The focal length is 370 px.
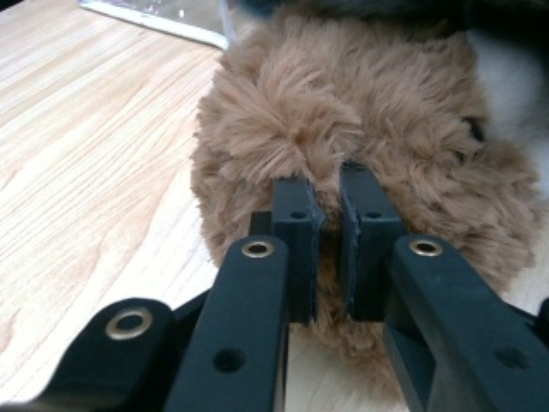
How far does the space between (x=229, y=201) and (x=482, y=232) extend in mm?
76

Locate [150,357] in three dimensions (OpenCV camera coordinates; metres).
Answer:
(-0.018, 0.022, 0.056)

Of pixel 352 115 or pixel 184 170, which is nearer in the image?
pixel 352 115

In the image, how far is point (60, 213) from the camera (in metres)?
0.229

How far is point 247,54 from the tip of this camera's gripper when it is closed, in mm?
49

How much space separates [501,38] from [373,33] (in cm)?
4.5

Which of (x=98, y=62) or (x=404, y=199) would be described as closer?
(x=404, y=199)

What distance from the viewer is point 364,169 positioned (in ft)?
0.340

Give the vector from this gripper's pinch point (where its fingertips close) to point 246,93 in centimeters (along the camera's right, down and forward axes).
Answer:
(-2.0, -2.9, 0.4)

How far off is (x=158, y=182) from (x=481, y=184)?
183mm

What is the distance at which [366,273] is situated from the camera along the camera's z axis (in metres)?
0.085

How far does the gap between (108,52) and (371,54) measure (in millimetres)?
291

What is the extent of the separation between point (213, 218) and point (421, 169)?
0.220 feet

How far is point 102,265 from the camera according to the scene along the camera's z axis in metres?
0.203

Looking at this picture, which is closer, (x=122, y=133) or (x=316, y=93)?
(x=316, y=93)

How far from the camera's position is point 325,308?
10.8cm

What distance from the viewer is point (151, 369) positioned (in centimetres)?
5.6

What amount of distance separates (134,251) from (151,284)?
0.95 inches

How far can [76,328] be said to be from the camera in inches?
7.22

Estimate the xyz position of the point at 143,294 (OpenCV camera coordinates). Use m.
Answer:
(-0.065, 0.044, 0.189)

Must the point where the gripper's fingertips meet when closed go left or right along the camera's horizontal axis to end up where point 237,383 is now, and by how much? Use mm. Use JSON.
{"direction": "left", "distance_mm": 16}

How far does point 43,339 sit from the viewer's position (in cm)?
18.3

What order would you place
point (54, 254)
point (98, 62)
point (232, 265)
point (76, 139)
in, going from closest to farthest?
point (232, 265) → point (54, 254) → point (76, 139) → point (98, 62)

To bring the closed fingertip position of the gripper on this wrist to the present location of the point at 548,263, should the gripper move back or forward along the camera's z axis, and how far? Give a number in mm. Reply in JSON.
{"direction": "forward", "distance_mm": 59}

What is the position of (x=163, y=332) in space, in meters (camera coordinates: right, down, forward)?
(-0.018, 0.020, 0.061)

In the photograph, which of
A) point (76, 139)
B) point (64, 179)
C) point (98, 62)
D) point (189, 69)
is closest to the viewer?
point (64, 179)

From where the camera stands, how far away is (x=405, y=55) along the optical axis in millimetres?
113
